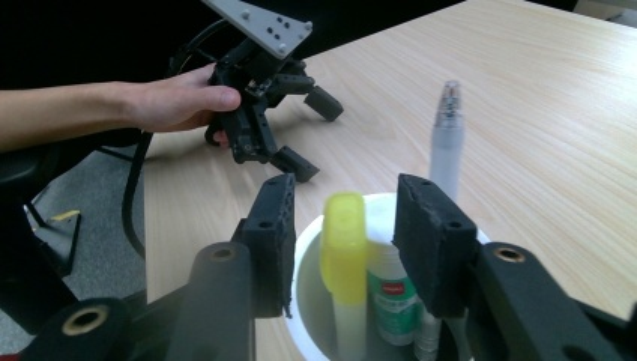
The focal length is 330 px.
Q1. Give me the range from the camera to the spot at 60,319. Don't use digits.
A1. Five centimetres

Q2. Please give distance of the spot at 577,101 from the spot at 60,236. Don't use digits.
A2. One hundred sixty-three centimetres

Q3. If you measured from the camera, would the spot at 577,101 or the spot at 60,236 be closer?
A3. The spot at 577,101

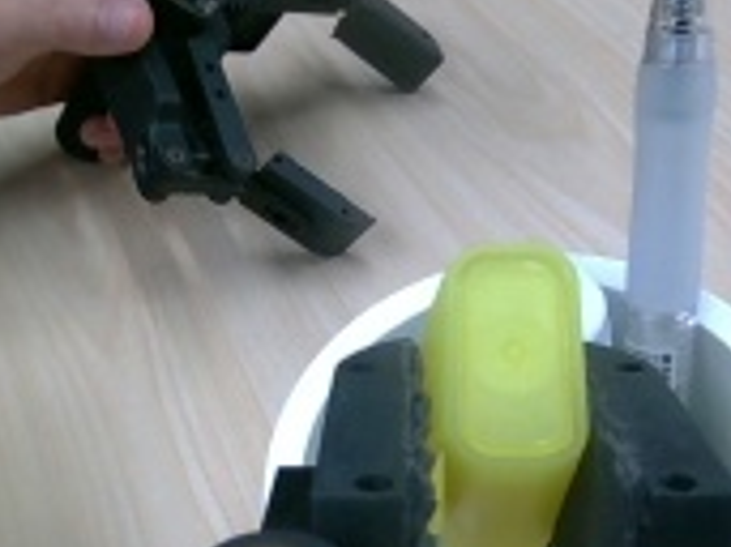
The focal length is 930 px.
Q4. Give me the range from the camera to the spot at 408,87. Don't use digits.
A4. Thirty-eight centimetres

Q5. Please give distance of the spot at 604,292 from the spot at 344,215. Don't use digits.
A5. Fifteen centimetres

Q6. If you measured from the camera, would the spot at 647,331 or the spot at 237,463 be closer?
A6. The spot at 647,331

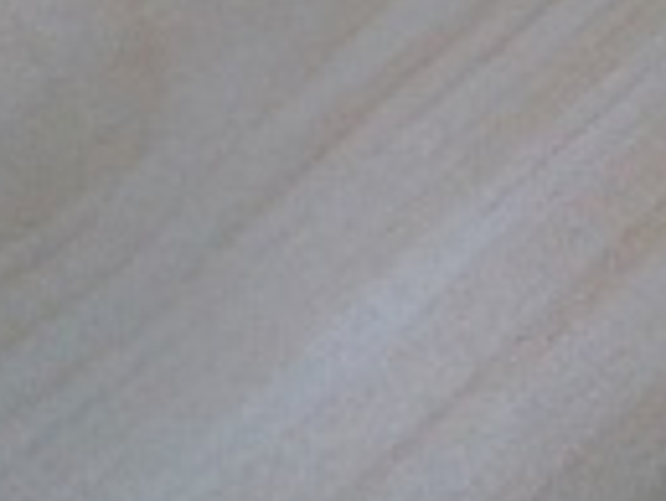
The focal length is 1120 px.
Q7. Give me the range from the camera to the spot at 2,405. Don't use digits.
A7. Ten centimetres

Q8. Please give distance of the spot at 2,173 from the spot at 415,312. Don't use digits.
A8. Five centimetres

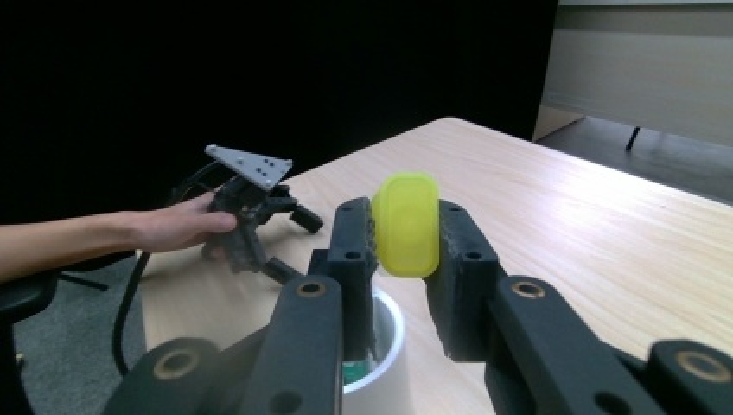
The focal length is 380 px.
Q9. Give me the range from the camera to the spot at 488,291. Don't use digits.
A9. Seven centimetres

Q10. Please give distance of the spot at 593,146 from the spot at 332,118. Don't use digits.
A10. One hundred forty-two centimetres

